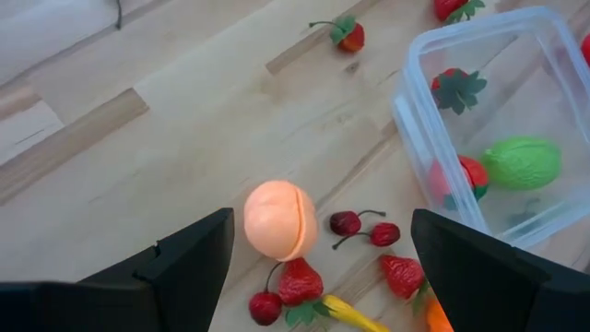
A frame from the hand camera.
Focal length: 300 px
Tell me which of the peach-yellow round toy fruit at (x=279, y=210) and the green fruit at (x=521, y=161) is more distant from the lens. The green fruit lies farther out.
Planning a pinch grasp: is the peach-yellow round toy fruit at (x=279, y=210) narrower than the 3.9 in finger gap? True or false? true
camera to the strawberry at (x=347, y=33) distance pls Approximately 10.3 in.
